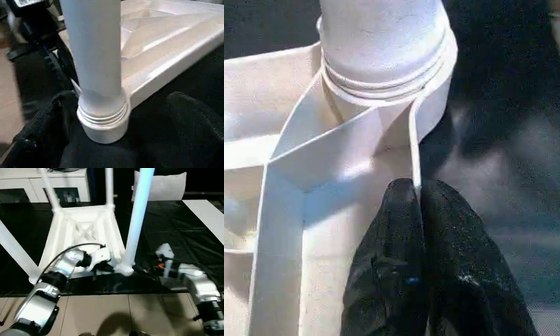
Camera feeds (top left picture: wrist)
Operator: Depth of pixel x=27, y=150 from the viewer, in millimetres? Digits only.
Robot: 48
